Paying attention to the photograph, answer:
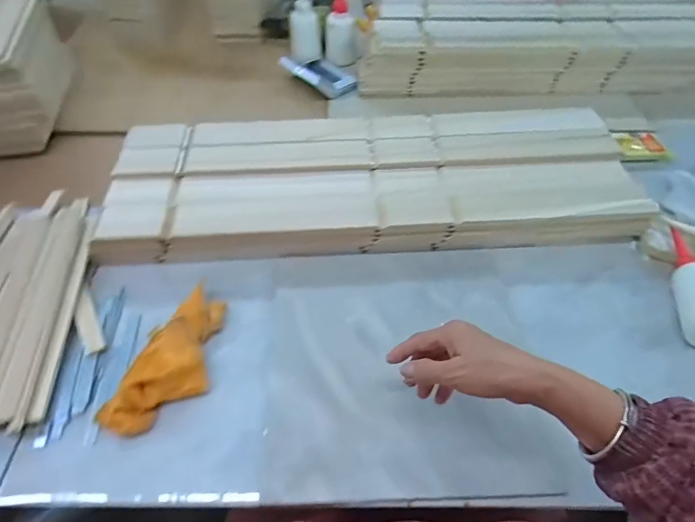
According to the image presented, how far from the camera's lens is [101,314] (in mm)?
543

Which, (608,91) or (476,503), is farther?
(608,91)

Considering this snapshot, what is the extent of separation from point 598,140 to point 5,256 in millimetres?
829

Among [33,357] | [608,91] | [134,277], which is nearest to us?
[33,357]

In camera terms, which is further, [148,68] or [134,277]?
[148,68]

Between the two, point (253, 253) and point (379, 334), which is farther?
point (253, 253)

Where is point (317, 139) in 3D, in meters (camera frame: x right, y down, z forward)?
(-0.047, -0.190, 0.678)

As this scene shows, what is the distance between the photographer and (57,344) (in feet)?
1.660

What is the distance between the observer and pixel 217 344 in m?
0.516

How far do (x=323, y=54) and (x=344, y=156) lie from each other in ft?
1.303

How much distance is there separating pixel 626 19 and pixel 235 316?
973mm

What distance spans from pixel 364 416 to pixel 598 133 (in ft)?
1.764

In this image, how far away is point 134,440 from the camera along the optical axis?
17.99 inches

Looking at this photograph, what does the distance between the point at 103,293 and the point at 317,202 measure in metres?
0.304

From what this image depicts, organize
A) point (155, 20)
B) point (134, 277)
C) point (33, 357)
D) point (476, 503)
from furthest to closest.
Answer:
point (155, 20), point (134, 277), point (33, 357), point (476, 503)

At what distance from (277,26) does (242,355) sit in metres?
0.827

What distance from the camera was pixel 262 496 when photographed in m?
0.422

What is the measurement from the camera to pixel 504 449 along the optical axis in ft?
1.481

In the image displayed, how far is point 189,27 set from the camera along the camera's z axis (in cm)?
96.9

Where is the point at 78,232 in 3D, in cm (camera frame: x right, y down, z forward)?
(-36.7, -3.9, 58.6)

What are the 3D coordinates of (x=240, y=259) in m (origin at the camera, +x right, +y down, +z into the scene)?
(-0.150, -0.002, 0.600)

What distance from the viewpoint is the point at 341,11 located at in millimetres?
857

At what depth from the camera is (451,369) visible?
0.366 metres
